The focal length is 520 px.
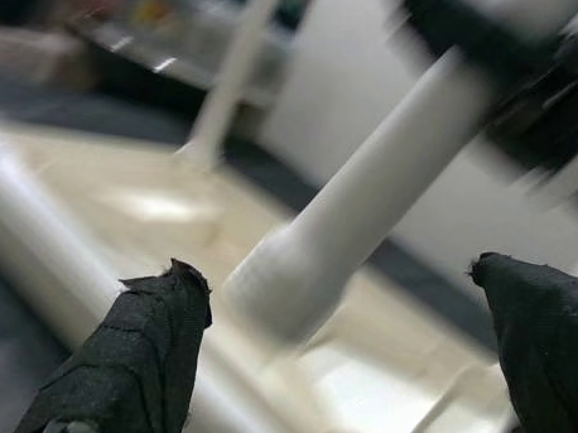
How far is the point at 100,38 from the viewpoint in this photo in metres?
0.937

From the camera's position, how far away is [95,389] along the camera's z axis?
0.062 m

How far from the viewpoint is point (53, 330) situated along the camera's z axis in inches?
12.44

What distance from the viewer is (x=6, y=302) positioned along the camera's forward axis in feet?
1.054

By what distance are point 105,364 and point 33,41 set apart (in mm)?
1176

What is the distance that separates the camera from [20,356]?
0.944 ft

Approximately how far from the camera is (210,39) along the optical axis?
3.031ft

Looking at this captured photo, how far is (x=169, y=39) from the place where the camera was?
38.29 inches

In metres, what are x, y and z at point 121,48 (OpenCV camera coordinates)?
(-0.296, -0.297, 0.927)

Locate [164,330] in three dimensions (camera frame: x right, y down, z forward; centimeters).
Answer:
(-1.9, 1.7, 7.8)

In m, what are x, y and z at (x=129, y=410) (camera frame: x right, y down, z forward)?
(-0.020, 0.024, 0.064)

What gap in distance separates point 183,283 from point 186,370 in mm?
15

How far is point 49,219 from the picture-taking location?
1.204ft

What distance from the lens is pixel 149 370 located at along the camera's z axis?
0.070m
